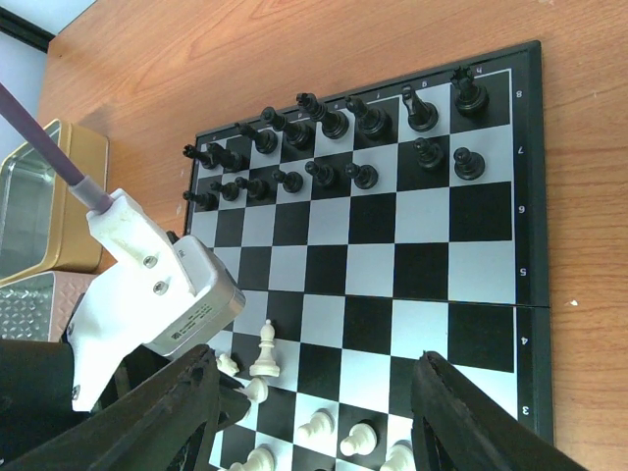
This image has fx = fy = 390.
how much do we translate the arm in the plane at right angles to the fingers to target the white pawn near (360, 442)
Answer in m. Format: JSON Count right and up as positive.
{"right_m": 0.023, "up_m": -0.124}
from the fingertips, is the board near (426, 260) under 0.3 meters away
Format: JSON
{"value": true}
What is the forward (approach-axis) distance from the jaw tips to the white pawn near (360, 442)? Answer in m. Format: JSON
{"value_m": 0.062}
